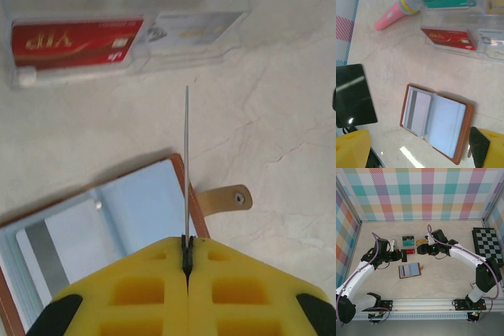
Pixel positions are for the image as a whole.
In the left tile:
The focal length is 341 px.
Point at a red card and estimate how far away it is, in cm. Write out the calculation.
Pixel: (73, 42)
Endpoints: (11, 47), (133, 43)
Size in pixels = √((133 − 11)² + (47 − 43)²) = 122 px
Actual size ≈ 8.6 cm
Depth = focal length × actual size ÷ size in pixels = 341 × 8.6 ÷ 122 = 24.0 cm
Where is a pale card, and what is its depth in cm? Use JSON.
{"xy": [196, 30], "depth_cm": 29.4}
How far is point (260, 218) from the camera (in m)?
0.338
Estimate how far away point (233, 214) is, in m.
0.321
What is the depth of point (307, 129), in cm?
39.8
